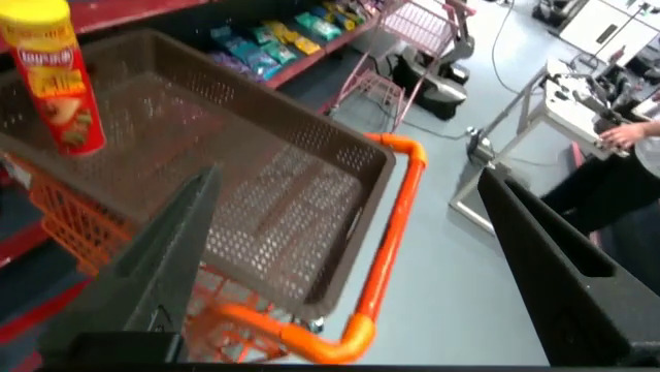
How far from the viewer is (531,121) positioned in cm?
146.6

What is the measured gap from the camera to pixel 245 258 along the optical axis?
487mm

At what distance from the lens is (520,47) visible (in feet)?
13.11

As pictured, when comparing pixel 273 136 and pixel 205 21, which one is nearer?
pixel 273 136

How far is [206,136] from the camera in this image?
0.62 meters

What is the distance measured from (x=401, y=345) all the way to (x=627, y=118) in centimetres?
134.3

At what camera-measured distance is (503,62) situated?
11.516ft

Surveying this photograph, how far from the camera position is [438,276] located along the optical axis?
5.095 ft

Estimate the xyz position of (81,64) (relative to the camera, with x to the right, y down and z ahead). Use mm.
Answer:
(-313, -157, 438)

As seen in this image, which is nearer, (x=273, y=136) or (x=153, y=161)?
(x=153, y=161)

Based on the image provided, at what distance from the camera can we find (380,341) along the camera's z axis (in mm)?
1267

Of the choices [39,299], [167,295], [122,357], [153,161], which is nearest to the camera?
[122,357]

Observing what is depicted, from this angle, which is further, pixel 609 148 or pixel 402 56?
pixel 402 56

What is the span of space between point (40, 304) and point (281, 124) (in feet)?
2.91

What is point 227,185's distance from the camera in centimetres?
56.1

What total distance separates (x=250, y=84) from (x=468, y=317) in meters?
1.36

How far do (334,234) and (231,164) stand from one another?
0.22m

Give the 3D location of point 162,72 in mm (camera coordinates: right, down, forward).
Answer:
(-329, -230, 689)

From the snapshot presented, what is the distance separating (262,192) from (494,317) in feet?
4.62

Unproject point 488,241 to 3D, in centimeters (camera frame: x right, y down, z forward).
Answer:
(87.9, 29.6, 181.3)

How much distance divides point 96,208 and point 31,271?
0.82 meters

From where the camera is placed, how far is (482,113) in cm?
267.1

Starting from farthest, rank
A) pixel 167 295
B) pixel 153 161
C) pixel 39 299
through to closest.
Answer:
pixel 39 299, pixel 153 161, pixel 167 295
